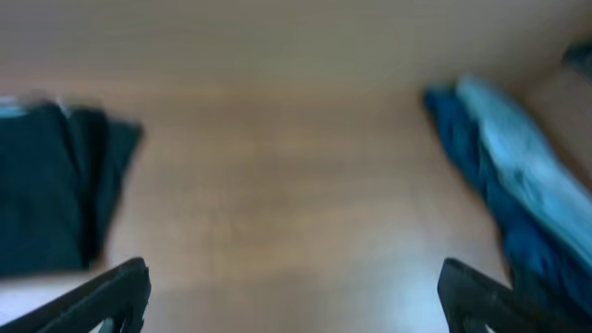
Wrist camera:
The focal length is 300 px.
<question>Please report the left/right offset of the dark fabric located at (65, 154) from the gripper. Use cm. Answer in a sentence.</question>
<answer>The lateral move that lines the hand up with the dark fabric located at (65, 154) is 30 cm to the left.</answer>
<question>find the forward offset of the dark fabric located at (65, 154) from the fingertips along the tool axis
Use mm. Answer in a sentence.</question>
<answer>The along-axis distance from the fingertips to the dark fabric located at (65, 154) works out to 279 mm.</answer>
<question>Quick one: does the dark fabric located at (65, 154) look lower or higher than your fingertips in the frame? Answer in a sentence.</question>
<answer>The dark fabric located at (65, 154) is higher in the frame.</answer>
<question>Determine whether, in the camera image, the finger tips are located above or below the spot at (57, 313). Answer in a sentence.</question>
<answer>The finger tips appear above the spot at (57, 313) in the camera image.</answer>
